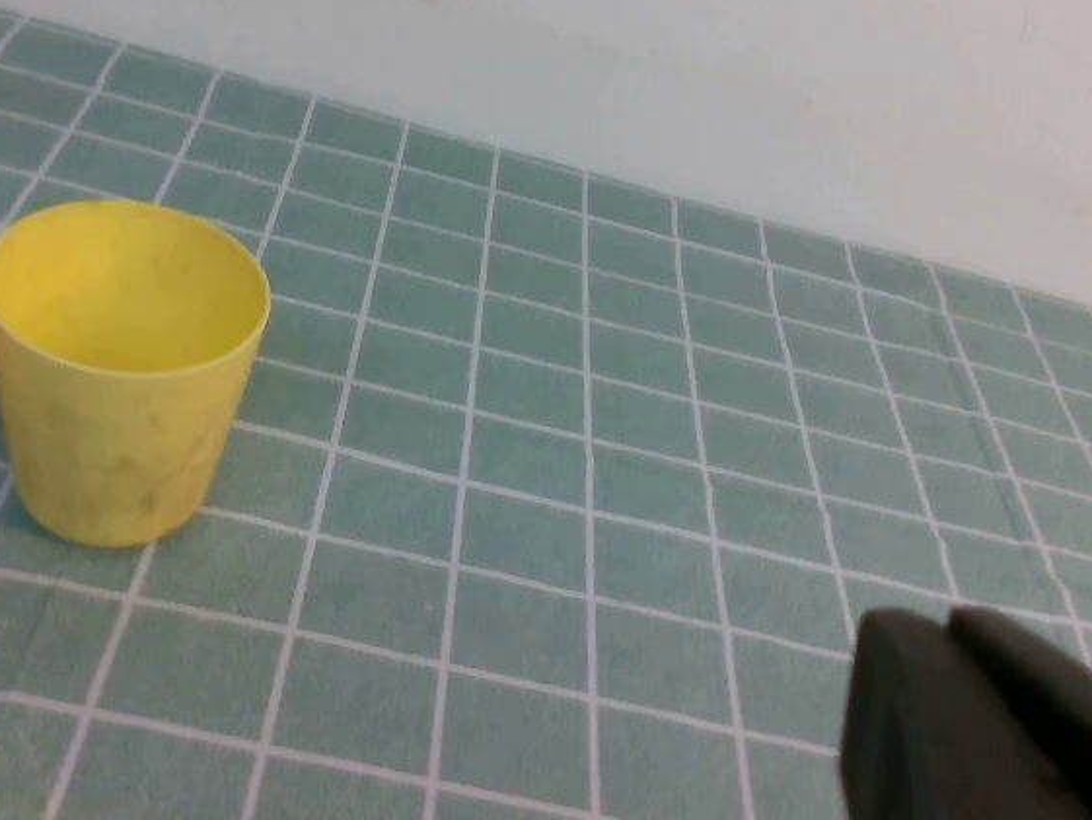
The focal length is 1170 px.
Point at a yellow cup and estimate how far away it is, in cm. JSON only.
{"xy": [125, 308], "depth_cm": 36.0}
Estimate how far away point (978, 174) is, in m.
0.564
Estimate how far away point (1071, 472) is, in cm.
50.1
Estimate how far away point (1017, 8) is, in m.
0.513
